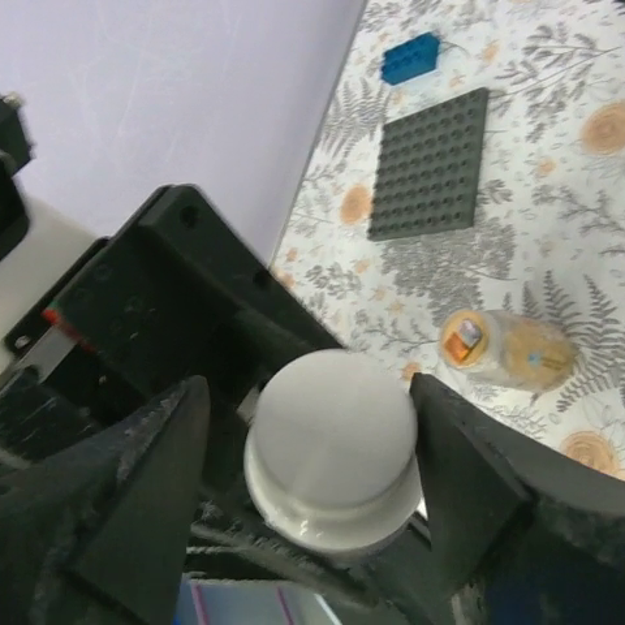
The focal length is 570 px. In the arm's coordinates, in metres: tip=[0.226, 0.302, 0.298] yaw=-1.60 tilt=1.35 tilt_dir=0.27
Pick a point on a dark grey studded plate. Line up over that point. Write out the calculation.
Dark grey studded plate: at (431, 163)
Going straight down, the gripper lands at: (308, 388)
Gap right in the image ≈ -0.177 m, after correcting for the viewing angle (in raw pixels, the point is right of the landing spot)
Gap up in the image ≈ 0.282 m
Image right, in the arm's axes = (cos(yaw), sin(yaw)) = (cos(-1.60), sin(-1.60)) = (-0.029, -1.000)
Image up, in the arm's axes = (-sin(yaw), cos(yaw)) = (1.000, -0.029)
Move = gap right · image right + gap up · image up = -0.177 · (-0.029, -1.000) + 0.282 · (1.000, -0.029) = (0.287, 0.169) m
Target = tip + move = (0.226, 0.302) + (0.287, 0.169) = (0.513, 0.471) m
Length of the move = √(0.287² + 0.169²) = 0.333 m
Already lined up (within 0.02 m)? 0.333 ≥ 0.02, so no
